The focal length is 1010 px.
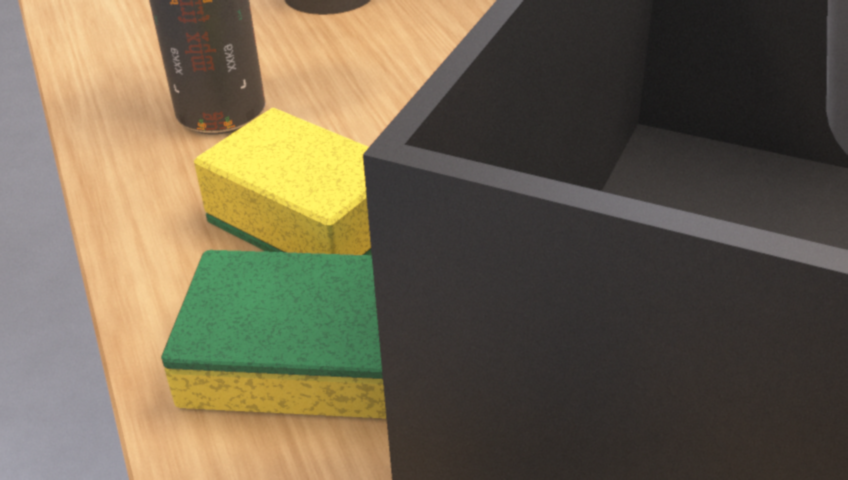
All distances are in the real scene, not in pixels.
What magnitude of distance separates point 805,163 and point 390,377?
0.32m

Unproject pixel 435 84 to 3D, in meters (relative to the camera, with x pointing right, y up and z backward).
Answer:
(0.003, 0.045, -0.292)

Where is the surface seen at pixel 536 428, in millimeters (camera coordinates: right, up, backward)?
(34, -56, -303)

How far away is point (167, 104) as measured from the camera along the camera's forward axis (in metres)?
0.61

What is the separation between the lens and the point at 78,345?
1.49 m

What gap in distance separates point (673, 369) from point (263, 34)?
0.47 m

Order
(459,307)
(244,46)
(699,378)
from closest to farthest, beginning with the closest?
1. (699,378)
2. (459,307)
3. (244,46)

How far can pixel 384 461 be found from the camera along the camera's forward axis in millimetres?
400

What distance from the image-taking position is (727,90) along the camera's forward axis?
1.752 ft

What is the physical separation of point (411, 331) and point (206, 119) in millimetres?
310

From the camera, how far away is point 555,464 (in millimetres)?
310

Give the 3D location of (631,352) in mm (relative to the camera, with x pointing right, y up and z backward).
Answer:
(55, -30, -267)

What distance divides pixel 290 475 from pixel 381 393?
4.8cm

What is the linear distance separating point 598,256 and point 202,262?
0.796 feet

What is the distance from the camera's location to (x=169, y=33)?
541 mm

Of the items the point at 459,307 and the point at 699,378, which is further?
the point at 459,307

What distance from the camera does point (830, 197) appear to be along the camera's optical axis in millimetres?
513

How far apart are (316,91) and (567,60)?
24.9 cm

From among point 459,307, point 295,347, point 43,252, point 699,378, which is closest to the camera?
point 699,378

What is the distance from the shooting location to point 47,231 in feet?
5.57

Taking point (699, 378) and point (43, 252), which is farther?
point (43, 252)

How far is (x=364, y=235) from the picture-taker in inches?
18.88

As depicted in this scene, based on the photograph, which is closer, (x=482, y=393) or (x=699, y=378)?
(x=699, y=378)
